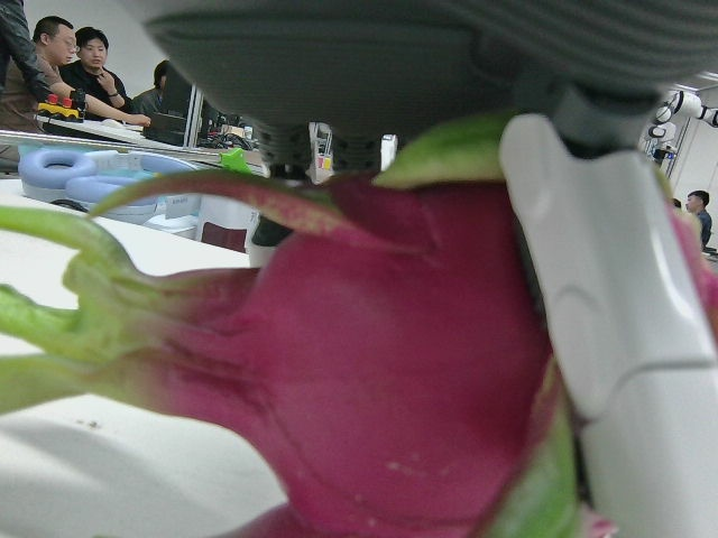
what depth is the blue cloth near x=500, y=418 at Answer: No blue cloth in view.
